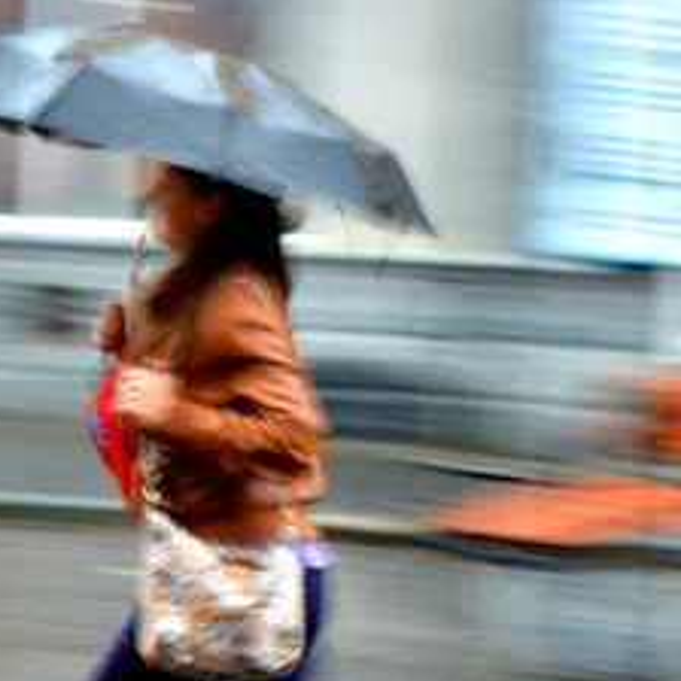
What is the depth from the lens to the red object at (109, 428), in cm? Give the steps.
Edge pixels: (102, 375), (135, 511)
True size across the view ≈ 24.9 cm
Size in pixels = sqrt((135 - 102)^2 + (511 - 375)^2) = 140 px
Focal length ≈ 6710 px
Distance = focal length * true size / size in pixels = 6710 * 24.9 / 140 = 1193.4 cm
